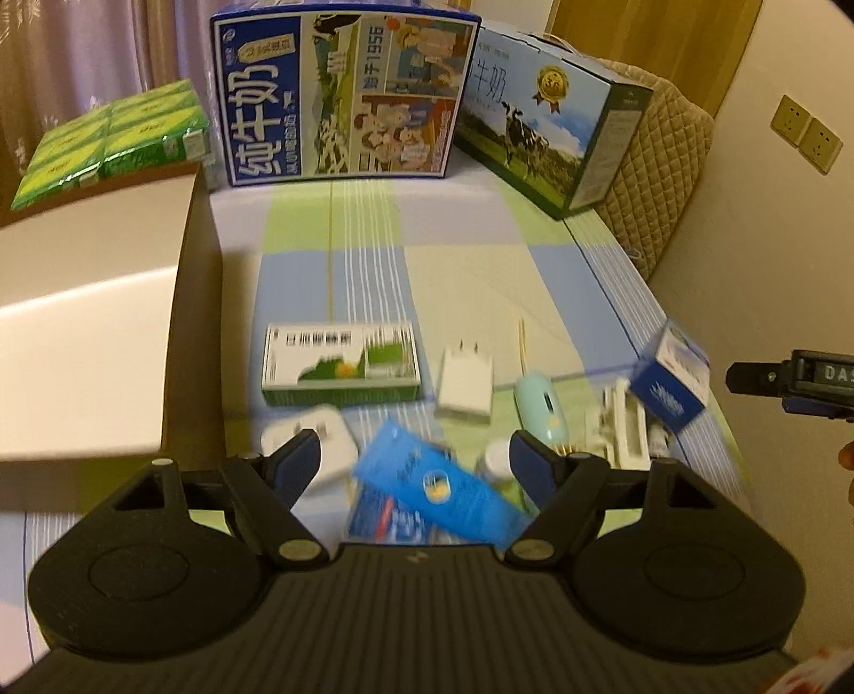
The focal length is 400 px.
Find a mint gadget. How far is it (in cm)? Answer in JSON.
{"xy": [539, 405], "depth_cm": 28.8}
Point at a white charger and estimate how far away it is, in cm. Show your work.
Location: (464, 385)
Edge pixels: (462, 419), (469, 348)
Size in pixels = √((469 − 462)² + (419 − 348)²) = 71 px
Physical size ≈ 5.7 cm
Depth = focal length × physical size ÷ size in pixels = 400 × 5.7 ÷ 71 = 32.1 cm
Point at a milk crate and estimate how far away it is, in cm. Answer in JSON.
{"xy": [341, 96], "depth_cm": 37.4}
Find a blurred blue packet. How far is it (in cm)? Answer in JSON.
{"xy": [432, 490], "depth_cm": 23.2}
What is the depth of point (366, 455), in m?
0.229
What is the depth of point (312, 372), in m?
0.275
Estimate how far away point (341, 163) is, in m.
0.449
